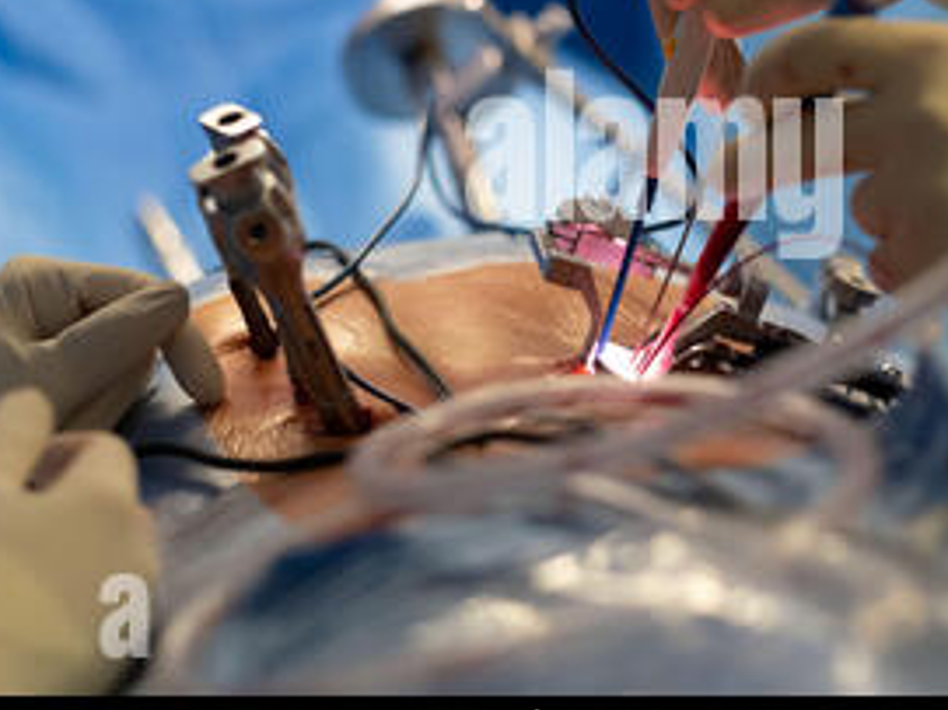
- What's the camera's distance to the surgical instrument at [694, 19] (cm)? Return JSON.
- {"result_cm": 64.0}
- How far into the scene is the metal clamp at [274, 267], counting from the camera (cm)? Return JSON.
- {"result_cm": 61.6}
